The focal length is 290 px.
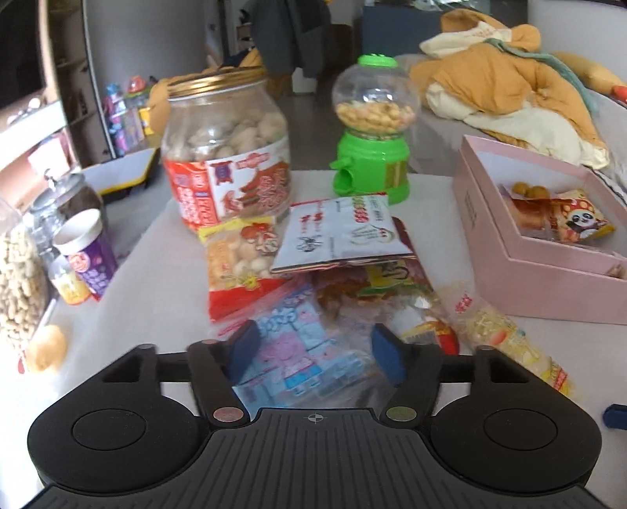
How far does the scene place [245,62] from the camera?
1.10 m

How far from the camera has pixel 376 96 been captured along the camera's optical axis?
0.23 m

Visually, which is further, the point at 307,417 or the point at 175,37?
the point at 175,37

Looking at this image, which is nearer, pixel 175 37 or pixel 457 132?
pixel 457 132

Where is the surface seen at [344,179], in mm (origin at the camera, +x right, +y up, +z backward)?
(30, 81, -292)

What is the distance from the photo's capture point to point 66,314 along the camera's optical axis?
32.9 cm

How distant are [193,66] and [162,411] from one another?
439.2 centimetres

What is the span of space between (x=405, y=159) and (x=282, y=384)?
0.773 feet

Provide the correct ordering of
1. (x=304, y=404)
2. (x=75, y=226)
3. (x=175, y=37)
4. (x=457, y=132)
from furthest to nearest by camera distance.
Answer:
(x=175, y=37) > (x=457, y=132) > (x=75, y=226) > (x=304, y=404)

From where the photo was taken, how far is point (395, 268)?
19.6 centimetres

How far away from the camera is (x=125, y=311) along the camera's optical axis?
0.19 m

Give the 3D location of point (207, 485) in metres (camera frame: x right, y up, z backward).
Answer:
(-0.020, -0.041, -0.038)

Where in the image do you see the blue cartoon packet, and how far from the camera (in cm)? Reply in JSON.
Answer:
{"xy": [290, 352], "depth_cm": 15.0}

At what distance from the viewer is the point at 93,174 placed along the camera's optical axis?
64.0cm

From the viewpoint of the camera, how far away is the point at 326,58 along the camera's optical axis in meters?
1.11

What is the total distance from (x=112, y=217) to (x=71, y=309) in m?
0.27

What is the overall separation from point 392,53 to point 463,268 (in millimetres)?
1355

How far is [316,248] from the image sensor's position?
17.7 cm
